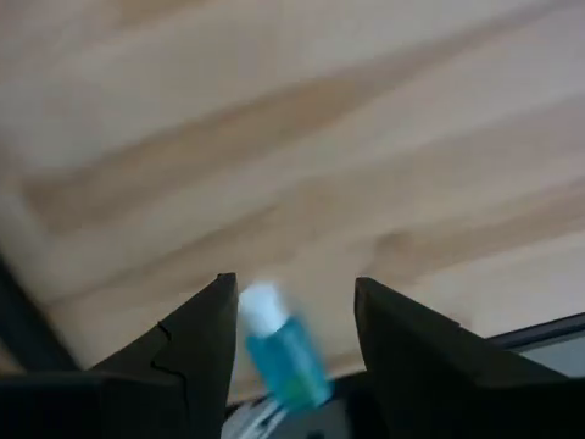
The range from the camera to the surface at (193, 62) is 18 centimeters.
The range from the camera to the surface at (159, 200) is 20 centimeters.
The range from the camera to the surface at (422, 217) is 22 centimeters.
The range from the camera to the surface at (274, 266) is 23 centimeters.
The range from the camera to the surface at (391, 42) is 18 centimeters.
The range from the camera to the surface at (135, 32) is 17 centimeters.
